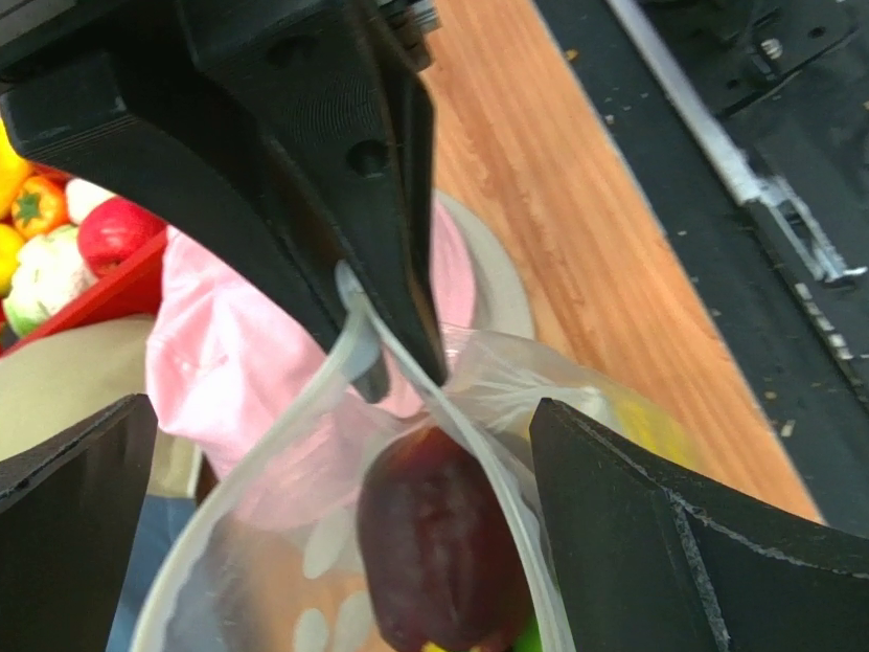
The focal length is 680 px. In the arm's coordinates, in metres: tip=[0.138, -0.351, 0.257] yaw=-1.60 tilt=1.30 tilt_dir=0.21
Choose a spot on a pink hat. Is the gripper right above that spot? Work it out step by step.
Pink hat: pixel (233, 353)
Where the gripper would land: (673, 505)
Offset right in the image: about -0.159 m
Offset up in the image: about 0.072 m
Image right, in the arm's axes = (cos(yaw), sin(yaw)) = (cos(-1.60), sin(-1.60)) = (-0.029, -1.000)
Image up, in the arm's axes = (-sin(yaw), cos(yaw)) = (1.000, -0.029)
Move = offset right * image right + offset up * image up = -0.159 * (-0.029, -1.000) + 0.072 * (1.000, -0.029) = (0.077, 0.157) m
New position = tip + move = (0.138, -0.351) + (0.077, 0.157) = (0.215, -0.194) m
Length of the move = sqrt(0.077^2 + 0.157^2) = 0.175 m
Lined up (within 0.02 m)? 0.175 >= 0.02, so no
